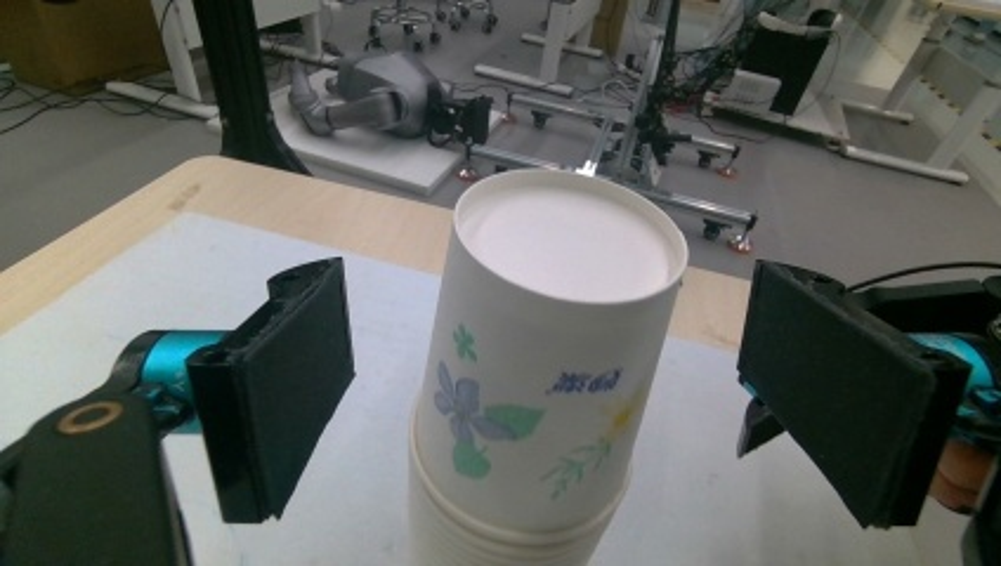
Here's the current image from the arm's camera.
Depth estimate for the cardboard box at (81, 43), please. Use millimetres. about 1779 millimetres
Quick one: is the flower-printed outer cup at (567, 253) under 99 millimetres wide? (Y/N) Y
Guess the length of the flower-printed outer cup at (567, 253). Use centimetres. about 9.7 centimetres
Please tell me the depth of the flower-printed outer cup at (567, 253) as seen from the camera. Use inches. about 4.5 inches
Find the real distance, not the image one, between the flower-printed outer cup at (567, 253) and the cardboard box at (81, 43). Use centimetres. about 237.7 centimetres
